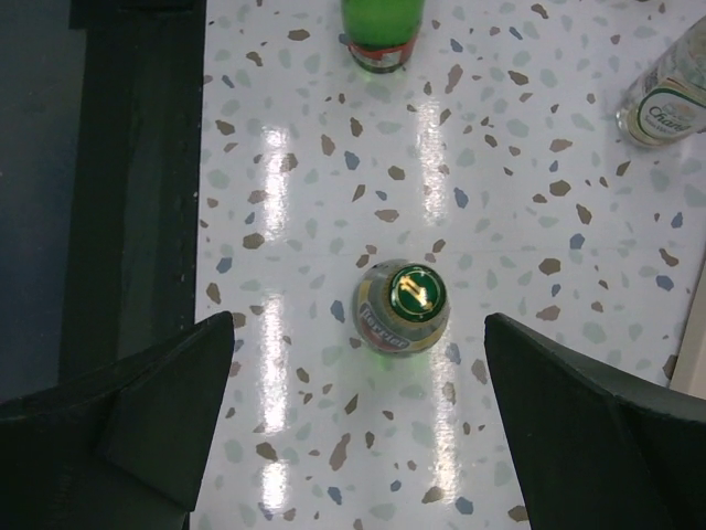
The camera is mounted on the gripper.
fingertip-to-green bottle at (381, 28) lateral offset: Right: 1.6 centimetres
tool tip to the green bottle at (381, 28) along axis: 28.3 centimetres
